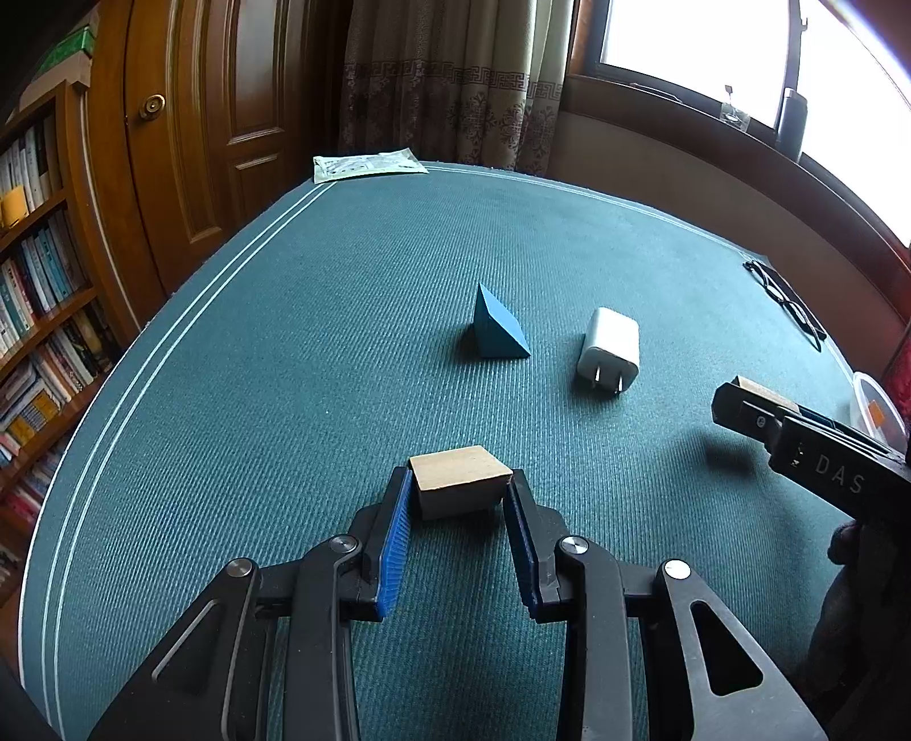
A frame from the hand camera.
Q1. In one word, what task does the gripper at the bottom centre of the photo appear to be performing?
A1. Grasping

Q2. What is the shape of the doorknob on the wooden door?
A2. Round

Q3. Tell me the width of the pale wooden block at [460, 476] in the real world.
A3. Approximately 0.033 metres

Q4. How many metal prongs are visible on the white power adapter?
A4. Two metal prongs are visible on the adapter.

Q5. In this picture, how far from the camera is the blue wedge at [496, 328]?
A5. Approximately 0.164 metres

